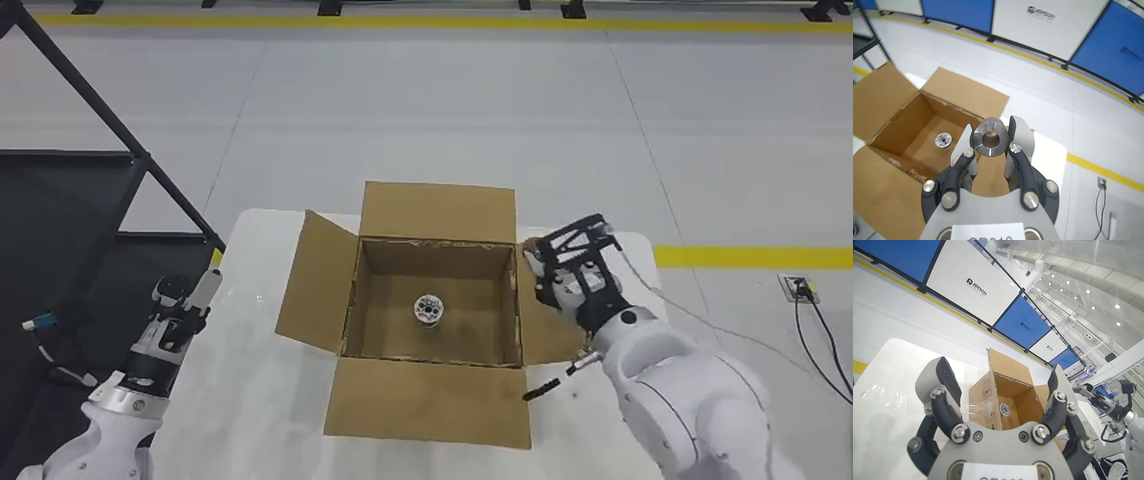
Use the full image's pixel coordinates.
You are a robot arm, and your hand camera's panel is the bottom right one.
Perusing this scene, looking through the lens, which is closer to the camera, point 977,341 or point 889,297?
point 889,297

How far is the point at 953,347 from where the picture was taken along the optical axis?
4.883 ft

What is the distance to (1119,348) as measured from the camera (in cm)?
479.9

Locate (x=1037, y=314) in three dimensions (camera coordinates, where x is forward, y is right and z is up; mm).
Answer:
(2663, 912, 1135)

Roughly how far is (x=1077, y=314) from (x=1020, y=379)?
756.6cm

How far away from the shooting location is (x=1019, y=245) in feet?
21.475

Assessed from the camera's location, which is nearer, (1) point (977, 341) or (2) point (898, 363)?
(2) point (898, 363)

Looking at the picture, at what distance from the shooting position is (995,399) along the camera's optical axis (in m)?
0.337

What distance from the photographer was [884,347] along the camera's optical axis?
0.362 metres

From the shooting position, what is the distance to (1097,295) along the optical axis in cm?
462.9

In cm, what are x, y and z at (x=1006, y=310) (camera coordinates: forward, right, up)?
(243.8, 12.7, 110.9)

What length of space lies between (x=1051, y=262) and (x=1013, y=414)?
7.692 metres

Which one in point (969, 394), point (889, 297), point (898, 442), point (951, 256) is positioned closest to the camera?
point (898, 442)

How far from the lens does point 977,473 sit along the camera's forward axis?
0.155 feet

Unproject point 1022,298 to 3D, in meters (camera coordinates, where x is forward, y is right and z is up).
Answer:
(2.297, 0.469, 1.320)

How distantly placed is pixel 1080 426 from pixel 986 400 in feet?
1.066

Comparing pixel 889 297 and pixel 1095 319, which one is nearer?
pixel 889 297

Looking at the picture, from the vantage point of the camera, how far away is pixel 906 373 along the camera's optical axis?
0.364 metres

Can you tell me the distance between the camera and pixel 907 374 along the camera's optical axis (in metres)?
0.367

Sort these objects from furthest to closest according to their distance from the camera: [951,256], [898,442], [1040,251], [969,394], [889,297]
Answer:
[1040,251], [951,256], [889,297], [969,394], [898,442]

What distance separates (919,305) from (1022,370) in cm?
183.7

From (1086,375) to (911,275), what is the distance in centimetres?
704.0

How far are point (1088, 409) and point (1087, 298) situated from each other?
6056mm
